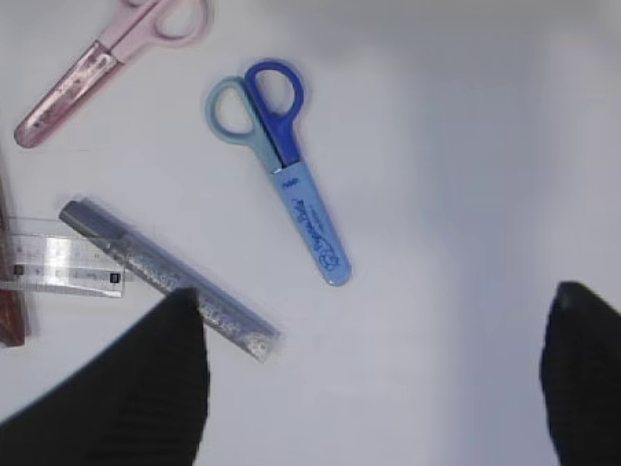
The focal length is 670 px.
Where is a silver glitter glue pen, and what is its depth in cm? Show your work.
Pixel: (129, 249)
Edge pixels: (67, 205), (272, 347)
Span in pixels = sqrt((272 - 67)^2 + (347 - 205)^2) = 249 px
True span ≈ 13.0 cm
Depth = focal length * true span / span in pixels = 670 * 13.0 / 249 = 35.0 cm
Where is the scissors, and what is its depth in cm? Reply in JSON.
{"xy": [132, 30], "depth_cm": 35.3}
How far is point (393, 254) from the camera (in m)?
0.357
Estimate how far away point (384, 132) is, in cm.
35.5
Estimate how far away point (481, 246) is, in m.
0.355
